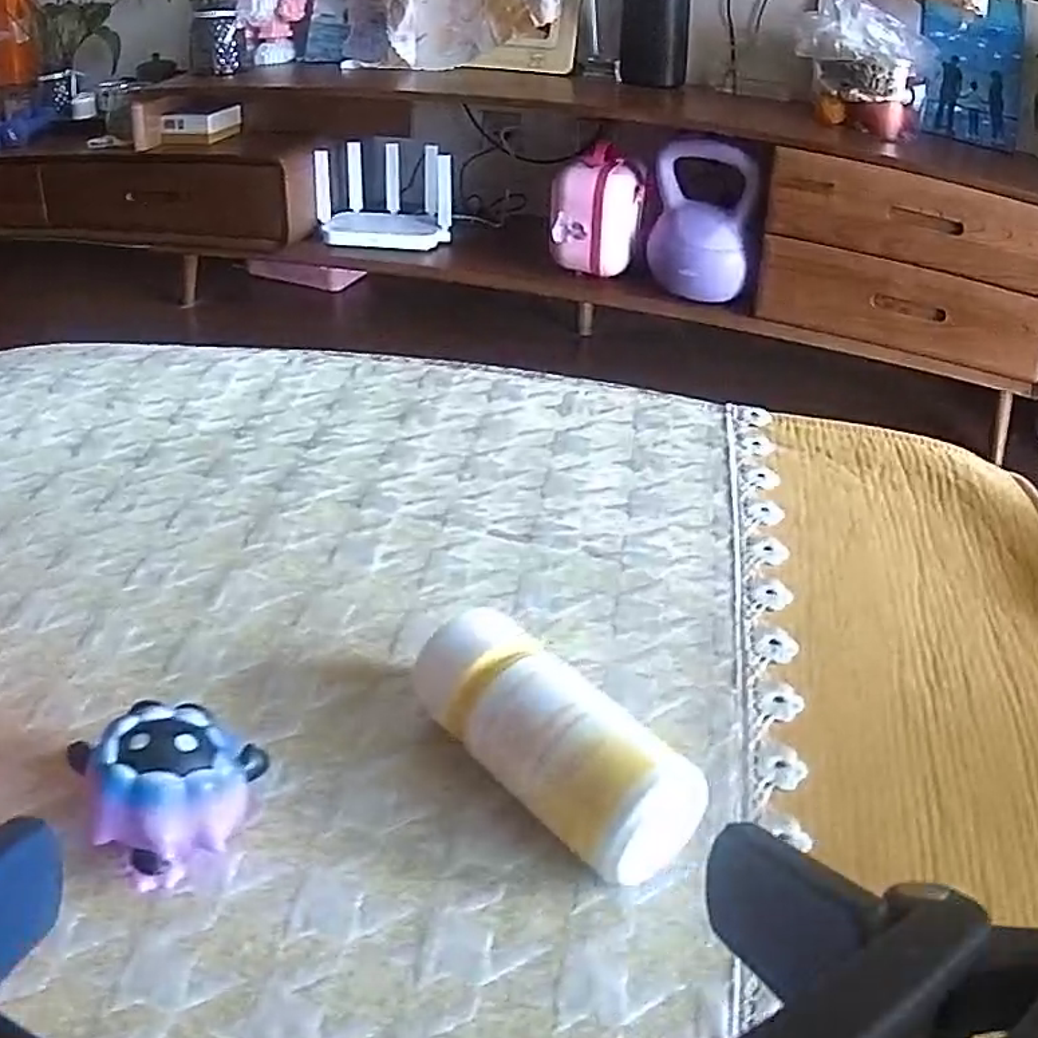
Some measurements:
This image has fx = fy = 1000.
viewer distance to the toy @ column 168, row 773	29.4 cm.
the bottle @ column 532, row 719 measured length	11.1 cm.
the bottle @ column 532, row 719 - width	4.3 cm.
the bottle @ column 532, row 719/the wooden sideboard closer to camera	The bottle.
